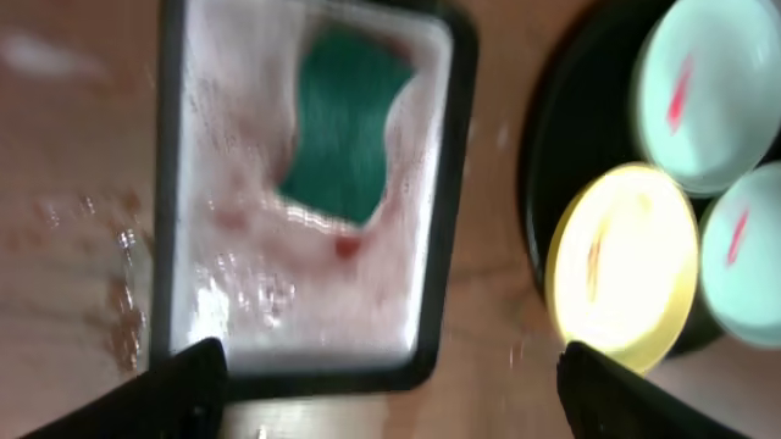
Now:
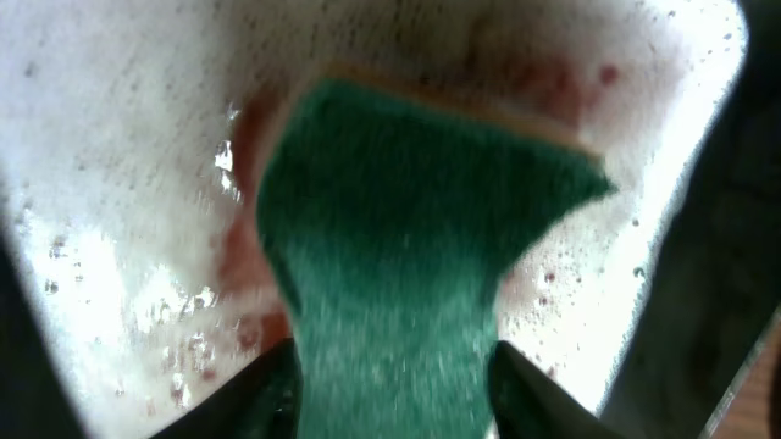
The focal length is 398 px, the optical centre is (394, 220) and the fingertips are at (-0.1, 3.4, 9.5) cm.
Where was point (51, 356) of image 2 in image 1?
[180, 138]
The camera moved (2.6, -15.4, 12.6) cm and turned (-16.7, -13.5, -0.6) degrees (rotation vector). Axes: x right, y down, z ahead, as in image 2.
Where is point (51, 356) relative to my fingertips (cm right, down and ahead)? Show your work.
In image 1: (180, 138)
Lens distortion: small
With the camera's turn undone = (180, 138) rotated by (16.7, 13.5, 0.6) degrees = (275, 18)
Disparity in y = 18 - 356 = -338 px
Pixels from centre = 18 - 220 = -202 px
Depth = (focal length × move down - pixels from centre × move ahead) / disparity = (398 × (-15.4) - (-202) × 12.6) / (-338) = (-6129.2 - (-2545.2)) / (-338) = -3584 / (-338) = 10.6 cm
Right of the camera ≈ -9.3 cm
Down from the camera ≈ 3.7 cm
Offset = (right, down, depth) - fingertips = (-9.3, 3.7, 10.6) - (-0.1, 3.4, 9.5) = (-9.2, 0.3, 1.1) cm
Would closing now pinch that exact spot? no
